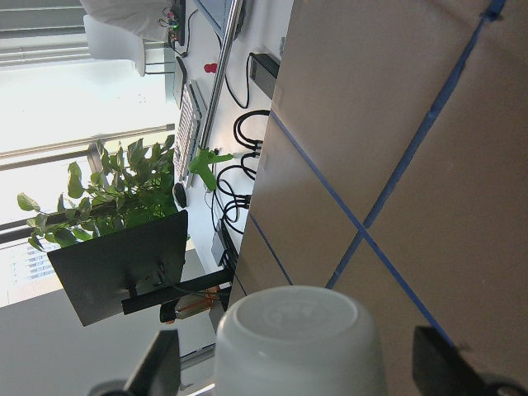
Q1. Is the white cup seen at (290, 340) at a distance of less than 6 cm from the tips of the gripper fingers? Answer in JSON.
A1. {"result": true}

